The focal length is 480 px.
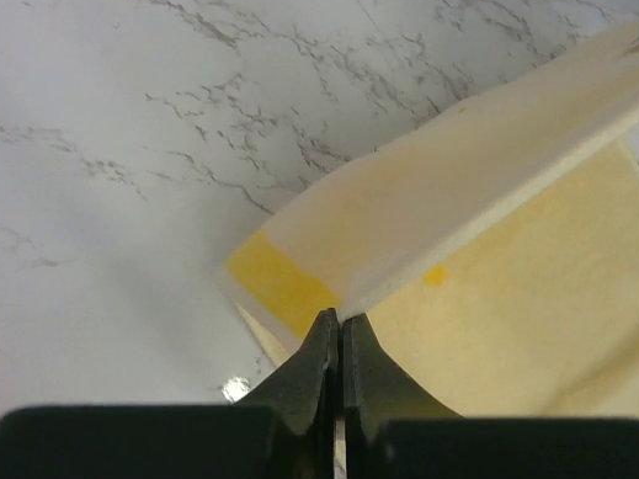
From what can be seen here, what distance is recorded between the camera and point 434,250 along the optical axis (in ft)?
0.453

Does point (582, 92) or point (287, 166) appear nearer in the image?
point (582, 92)

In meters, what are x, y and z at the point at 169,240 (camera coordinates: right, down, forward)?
(-0.080, 0.001, 0.265)

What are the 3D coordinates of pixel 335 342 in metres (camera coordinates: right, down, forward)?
(0.004, 0.025, 0.116)

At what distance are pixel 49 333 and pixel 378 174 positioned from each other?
189 millimetres

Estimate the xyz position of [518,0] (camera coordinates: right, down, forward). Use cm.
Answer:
(12.1, -14.5, 29.0)

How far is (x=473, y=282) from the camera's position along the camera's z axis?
274 millimetres

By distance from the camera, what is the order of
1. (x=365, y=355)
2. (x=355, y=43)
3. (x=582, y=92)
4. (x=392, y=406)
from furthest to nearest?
(x=355, y=43)
(x=582, y=92)
(x=365, y=355)
(x=392, y=406)

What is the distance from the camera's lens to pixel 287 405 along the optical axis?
78 millimetres

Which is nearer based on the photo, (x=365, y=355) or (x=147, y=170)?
(x=365, y=355)

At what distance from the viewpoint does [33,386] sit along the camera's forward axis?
0.254m

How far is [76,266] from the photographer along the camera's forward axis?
0.260m

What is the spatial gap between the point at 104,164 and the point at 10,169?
0.047 m

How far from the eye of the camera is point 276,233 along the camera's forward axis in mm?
219

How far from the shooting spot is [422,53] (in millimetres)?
283

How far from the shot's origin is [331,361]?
102mm

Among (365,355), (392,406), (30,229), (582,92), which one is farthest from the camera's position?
(30,229)

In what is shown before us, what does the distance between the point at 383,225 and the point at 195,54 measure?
0.535ft

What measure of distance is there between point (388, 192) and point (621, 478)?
0.168 metres

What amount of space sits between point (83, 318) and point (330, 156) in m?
0.158

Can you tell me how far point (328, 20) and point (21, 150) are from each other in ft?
0.590

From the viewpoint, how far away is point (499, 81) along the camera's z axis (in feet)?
0.938

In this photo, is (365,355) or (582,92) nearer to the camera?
(365,355)
